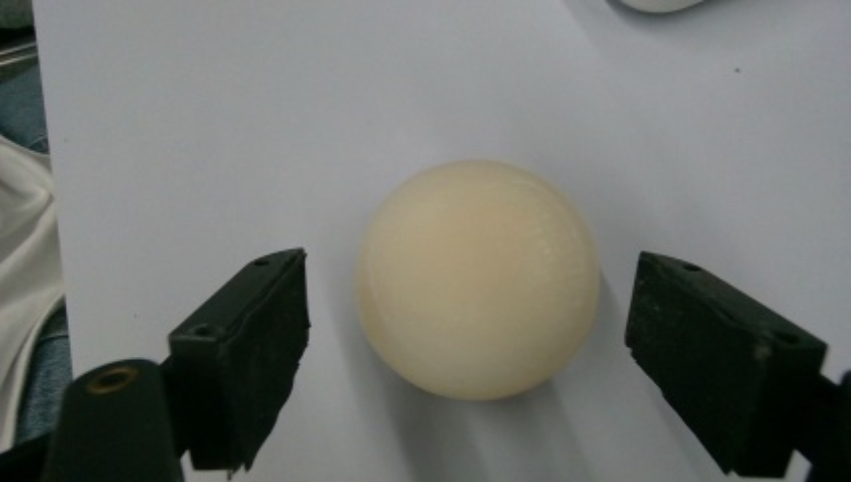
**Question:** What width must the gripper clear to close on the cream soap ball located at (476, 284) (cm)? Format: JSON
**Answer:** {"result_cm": 6.4}

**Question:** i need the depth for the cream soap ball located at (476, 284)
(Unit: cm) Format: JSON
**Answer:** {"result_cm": 10.8}

